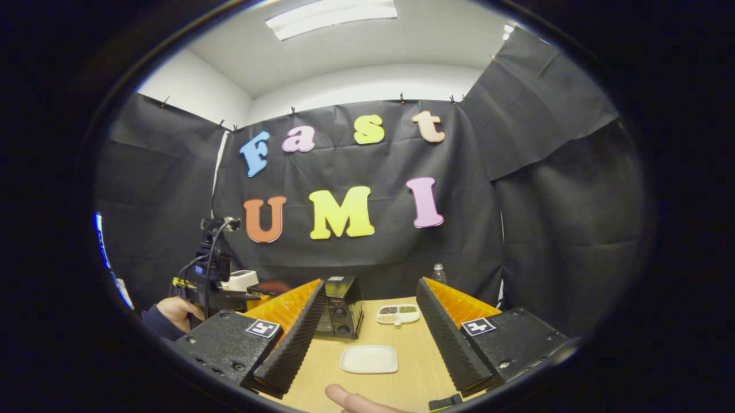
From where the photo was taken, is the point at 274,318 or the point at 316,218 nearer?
the point at 274,318

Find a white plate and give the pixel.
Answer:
(368, 359)

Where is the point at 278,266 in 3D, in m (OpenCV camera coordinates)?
(-0.521, 0.365, 0.915)

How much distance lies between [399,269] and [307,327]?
2.840 feet

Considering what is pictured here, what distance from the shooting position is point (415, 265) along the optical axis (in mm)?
896

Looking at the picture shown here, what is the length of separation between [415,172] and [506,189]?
0.558 metres

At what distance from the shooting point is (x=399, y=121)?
1.125 meters

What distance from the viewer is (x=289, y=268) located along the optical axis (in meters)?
0.913

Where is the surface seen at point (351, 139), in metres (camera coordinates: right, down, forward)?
(-0.116, -0.527, 1.107)

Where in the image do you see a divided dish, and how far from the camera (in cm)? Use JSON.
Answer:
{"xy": [398, 314], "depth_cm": 57.2}

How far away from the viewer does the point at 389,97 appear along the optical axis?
47.53 inches

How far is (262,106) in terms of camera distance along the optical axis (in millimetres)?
1691

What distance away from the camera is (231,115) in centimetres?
141.6

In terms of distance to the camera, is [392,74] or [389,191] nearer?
[389,191]

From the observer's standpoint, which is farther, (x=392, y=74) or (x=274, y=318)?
(x=392, y=74)

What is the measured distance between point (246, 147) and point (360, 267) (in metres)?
1.283

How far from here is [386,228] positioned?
0.956m

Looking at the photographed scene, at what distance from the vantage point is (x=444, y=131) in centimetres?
107.3

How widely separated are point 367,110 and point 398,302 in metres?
1.362
